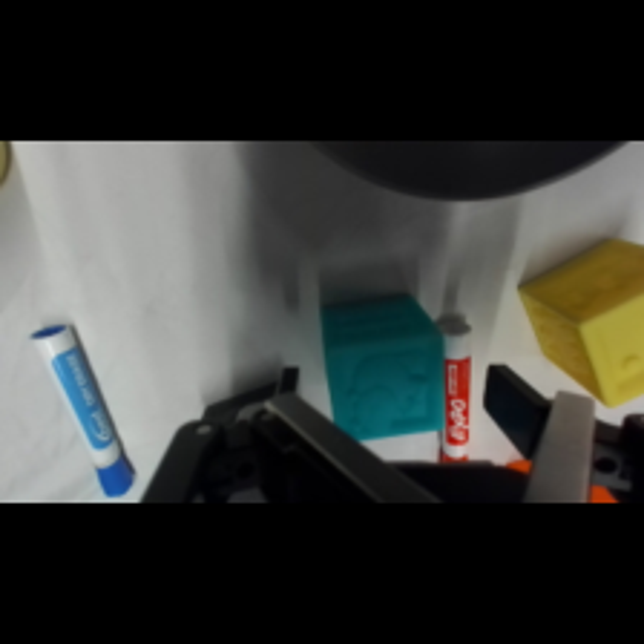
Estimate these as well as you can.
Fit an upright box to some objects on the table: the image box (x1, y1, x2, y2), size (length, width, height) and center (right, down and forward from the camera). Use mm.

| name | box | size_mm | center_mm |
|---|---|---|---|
| teal cube block | [322, 296, 446, 440] | [60, 56, 52] | [31, 23, 193] |
| blue marker | [32, 325, 132, 497] | [123, 18, 15] | [-144, 60, 220] |

